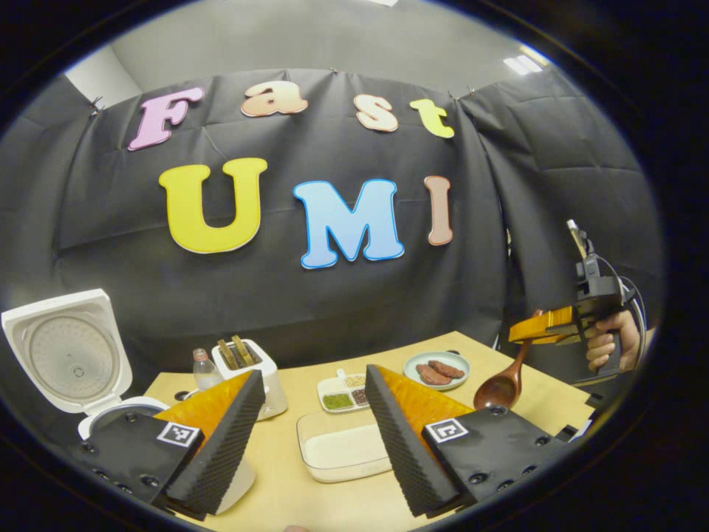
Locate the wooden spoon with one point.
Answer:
(500,389)

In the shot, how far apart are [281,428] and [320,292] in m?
0.490

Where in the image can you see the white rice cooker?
[94,413]

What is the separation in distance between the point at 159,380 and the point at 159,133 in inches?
41.42

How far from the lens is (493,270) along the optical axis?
2.844ft

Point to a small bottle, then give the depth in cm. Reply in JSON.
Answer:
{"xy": [204, 368], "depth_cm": 43.0}

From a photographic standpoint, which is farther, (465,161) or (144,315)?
(465,161)

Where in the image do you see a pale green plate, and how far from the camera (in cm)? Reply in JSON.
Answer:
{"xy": [460, 363], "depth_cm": 64.9}

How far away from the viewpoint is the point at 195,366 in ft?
1.399

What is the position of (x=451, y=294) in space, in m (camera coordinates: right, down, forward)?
(0.431, 0.136, 0.968)

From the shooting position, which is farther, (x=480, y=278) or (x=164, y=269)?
(x=480, y=278)

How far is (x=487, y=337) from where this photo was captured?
85.3cm

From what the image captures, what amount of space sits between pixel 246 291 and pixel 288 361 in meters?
0.325

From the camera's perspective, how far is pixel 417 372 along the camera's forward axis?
25.71 inches

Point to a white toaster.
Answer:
[254, 369]

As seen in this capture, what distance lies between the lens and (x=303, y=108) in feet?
2.232

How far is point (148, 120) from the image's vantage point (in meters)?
0.459

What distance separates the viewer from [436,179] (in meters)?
0.888

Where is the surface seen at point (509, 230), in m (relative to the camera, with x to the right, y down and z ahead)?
(0.623, -0.160, 0.780)

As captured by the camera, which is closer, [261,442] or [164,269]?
[261,442]

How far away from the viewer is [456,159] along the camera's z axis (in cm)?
93.0

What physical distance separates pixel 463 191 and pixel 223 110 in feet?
3.447
